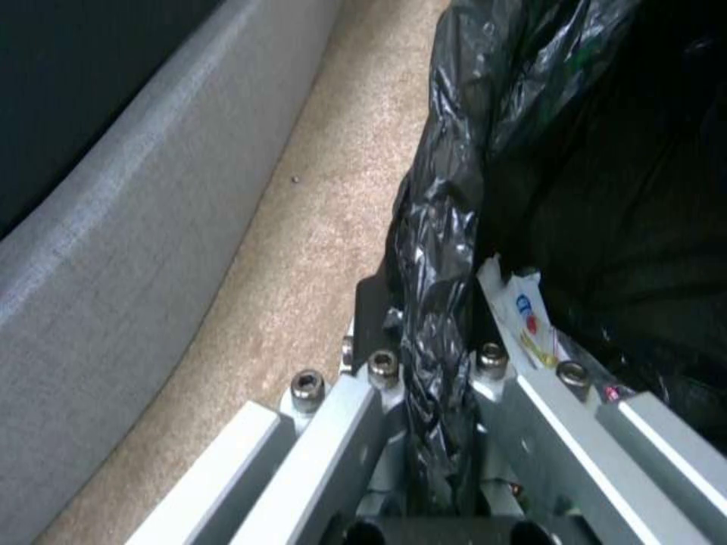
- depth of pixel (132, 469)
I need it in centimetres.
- Close to 36.4cm.
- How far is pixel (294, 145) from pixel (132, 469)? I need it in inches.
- Estimated: 14.4in.
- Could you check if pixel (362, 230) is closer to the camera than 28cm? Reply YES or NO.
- NO
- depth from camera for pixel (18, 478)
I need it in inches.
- About 11.7in.
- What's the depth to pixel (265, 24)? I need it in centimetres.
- Its depth is about 44.3cm.
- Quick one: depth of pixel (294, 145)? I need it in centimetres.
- Approximately 54.7cm.
